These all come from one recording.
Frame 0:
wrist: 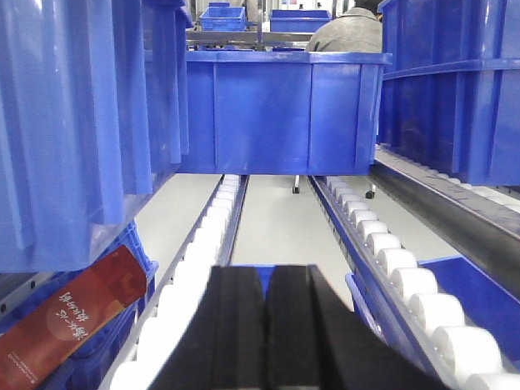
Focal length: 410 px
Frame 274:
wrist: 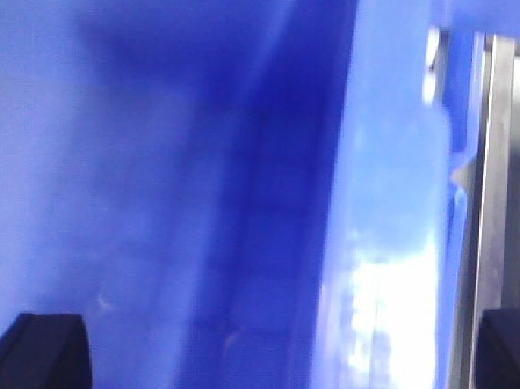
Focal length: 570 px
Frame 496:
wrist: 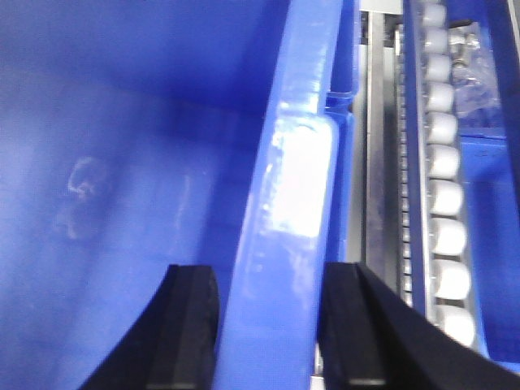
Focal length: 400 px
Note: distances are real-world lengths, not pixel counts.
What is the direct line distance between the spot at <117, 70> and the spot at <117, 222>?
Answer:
about 10.9 cm
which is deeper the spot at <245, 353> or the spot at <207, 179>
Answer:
the spot at <207, 179>
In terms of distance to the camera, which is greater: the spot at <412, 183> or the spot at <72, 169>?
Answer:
the spot at <412, 183>
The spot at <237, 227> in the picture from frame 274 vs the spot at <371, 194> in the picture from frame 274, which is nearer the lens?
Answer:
the spot at <371, 194> in the picture from frame 274
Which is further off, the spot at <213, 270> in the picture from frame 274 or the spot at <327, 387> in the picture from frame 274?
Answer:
the spot at <213, 270> in the picture from frame 274
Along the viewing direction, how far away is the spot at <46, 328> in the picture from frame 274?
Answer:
about 10.5 cm
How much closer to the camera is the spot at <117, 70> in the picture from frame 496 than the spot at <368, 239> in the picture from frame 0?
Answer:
6.3 cm
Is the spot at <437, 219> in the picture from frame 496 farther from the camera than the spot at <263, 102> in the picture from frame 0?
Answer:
no
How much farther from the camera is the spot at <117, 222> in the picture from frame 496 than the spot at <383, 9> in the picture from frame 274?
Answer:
13.7 cm
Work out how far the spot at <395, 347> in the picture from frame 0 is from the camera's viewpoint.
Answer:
about 30.8 cm
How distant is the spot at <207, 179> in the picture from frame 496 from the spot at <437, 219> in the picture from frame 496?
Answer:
about 19.4 cm
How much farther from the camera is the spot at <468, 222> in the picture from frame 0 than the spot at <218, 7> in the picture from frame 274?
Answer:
11.0 cm
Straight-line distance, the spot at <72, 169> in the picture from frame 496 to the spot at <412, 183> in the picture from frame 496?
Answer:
about 27.4 cm
